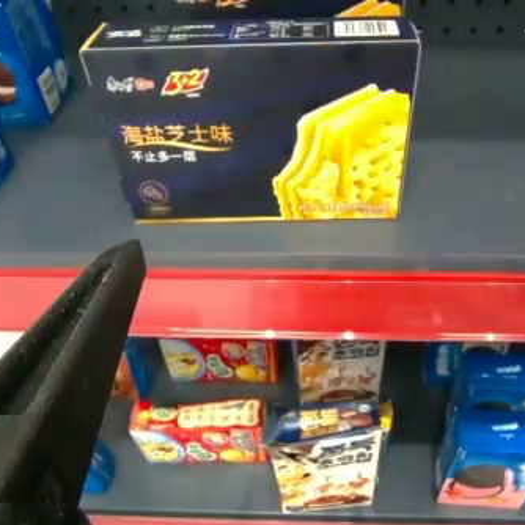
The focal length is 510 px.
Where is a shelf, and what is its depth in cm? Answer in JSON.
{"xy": [319, 299], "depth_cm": 28.0}
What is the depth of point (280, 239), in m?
0.29
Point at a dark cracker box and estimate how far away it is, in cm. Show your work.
Pixel: (264, 128)
Edges: (104, 123), (412, 108)
Apparent span = √((412 − 104)² + (123 − 108)²) = 308 px
Physical span ≈ 15.6 cm
Depth = focal length × physical span / apparent span = 510 × 15.6 / 308 = 25.8 cm
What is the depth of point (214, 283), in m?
0.28
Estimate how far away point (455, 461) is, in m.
0.51
